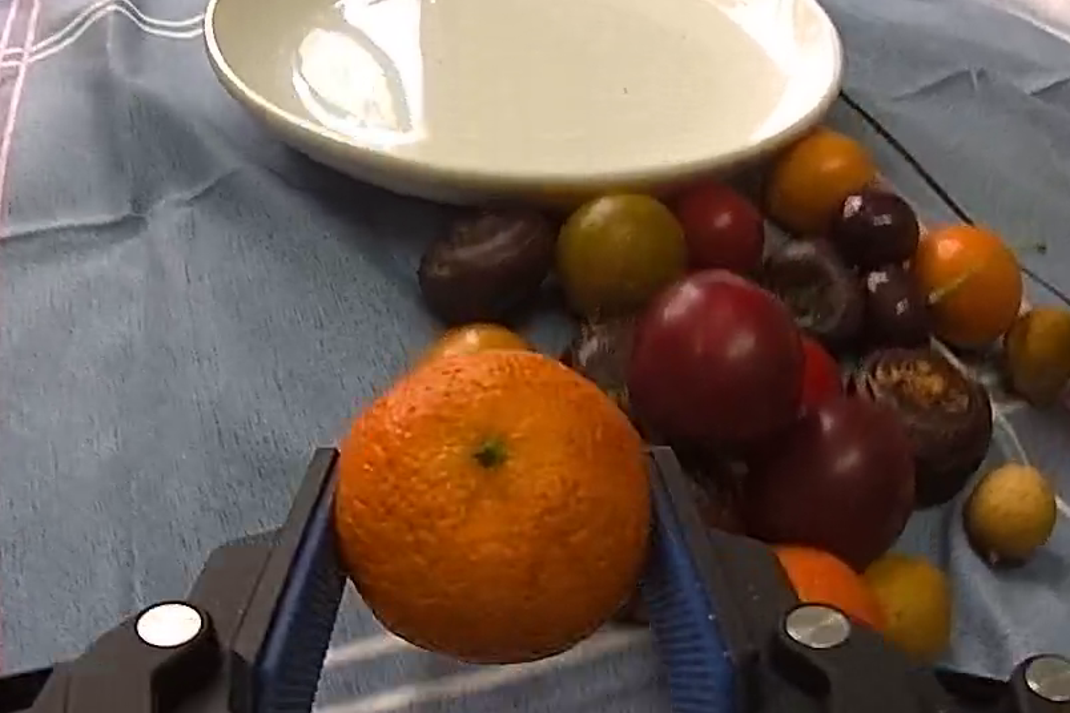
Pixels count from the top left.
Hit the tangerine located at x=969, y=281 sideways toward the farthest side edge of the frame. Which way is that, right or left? left
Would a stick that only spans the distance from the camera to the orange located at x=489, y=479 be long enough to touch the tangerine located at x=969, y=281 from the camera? no
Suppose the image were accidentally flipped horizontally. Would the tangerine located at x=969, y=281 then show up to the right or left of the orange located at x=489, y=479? left
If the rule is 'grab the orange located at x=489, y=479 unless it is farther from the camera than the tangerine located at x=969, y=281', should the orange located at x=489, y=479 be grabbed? yes
